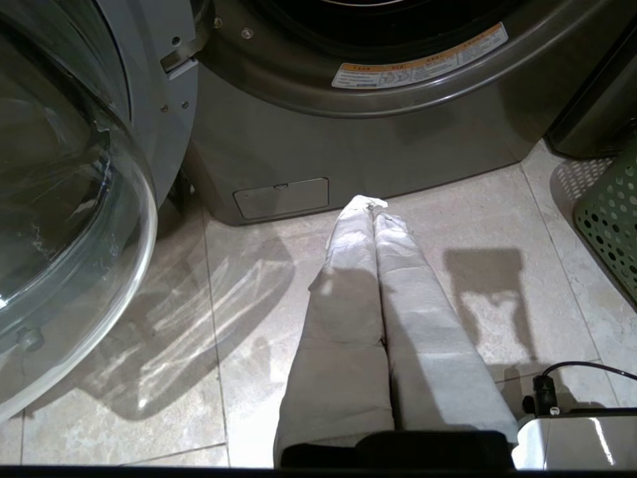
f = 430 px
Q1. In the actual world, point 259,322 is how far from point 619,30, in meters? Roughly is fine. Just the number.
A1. 0.70

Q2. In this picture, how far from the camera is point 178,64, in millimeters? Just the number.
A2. 368

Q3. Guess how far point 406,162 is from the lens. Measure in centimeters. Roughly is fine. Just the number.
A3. 73

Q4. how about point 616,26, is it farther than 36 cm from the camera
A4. Yes

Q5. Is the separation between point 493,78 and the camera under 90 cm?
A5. Yes

